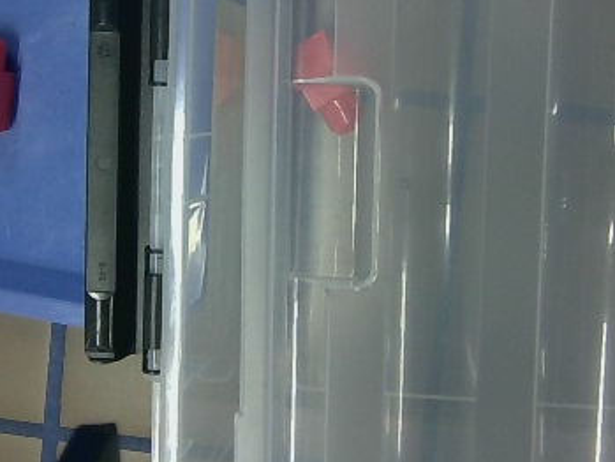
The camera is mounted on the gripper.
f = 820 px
Describe the move, relative to the hand, that would put the fingertips at the black latch located at <113, 159>. Report lengths in m. Leave out the unit. Use signs: + is right and up and forward. [-0.094, +0.029, +0.194]
